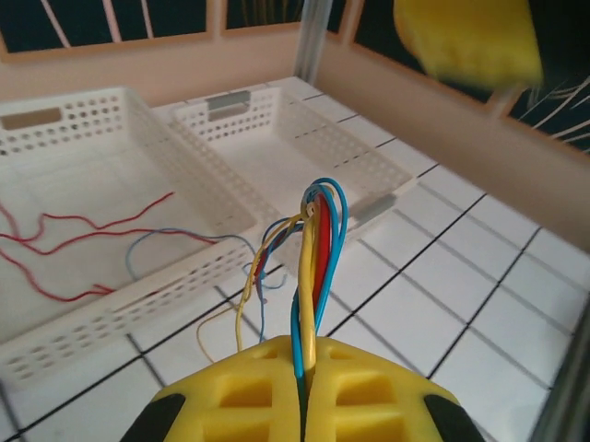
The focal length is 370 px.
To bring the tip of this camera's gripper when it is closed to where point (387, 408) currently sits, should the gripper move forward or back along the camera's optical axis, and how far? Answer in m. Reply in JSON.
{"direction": "back", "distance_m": 0.033}

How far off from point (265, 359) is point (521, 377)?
0.43m

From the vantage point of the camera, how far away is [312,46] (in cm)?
83.2

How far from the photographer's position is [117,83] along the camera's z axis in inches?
23.08

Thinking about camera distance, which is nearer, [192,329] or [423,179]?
[192,329]

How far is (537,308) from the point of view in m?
0.47

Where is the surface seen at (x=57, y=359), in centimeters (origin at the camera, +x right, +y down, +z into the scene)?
(-19.6, 11.3, 30.0)

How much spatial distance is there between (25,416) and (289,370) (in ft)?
1.07

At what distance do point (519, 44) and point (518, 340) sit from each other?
1.305 ft

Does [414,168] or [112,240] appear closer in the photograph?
[112,240]

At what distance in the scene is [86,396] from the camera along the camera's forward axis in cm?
30.4

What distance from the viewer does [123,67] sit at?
1.897ft

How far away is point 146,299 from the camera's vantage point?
32.5cm

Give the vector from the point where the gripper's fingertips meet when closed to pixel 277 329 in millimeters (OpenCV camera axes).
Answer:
(-17, 77, 288)

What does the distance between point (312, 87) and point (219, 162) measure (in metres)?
0.48

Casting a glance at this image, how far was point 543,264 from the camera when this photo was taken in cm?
53.4

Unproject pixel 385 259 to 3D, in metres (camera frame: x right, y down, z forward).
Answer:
(0.123, 0.048, 0.483)

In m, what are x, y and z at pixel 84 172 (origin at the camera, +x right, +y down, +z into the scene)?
(-0.283, -0.068, 0.491)

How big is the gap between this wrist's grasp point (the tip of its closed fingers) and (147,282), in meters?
0.24

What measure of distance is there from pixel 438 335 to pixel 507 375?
80 millimetres

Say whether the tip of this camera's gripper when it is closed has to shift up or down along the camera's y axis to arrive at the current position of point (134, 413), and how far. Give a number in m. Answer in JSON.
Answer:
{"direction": "down", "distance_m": 0.125}

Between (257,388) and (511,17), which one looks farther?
(511,17)

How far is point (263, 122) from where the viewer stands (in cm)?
62.5

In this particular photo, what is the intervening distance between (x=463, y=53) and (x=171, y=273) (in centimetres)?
26.7

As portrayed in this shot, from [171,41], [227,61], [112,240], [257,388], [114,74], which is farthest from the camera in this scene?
[227,61]

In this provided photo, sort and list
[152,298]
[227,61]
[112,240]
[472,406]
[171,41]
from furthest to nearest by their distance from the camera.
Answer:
[227,61] → [171,41] → [112,240] → [472,406] → [152,298]

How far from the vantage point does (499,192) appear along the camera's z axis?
0.69 metres
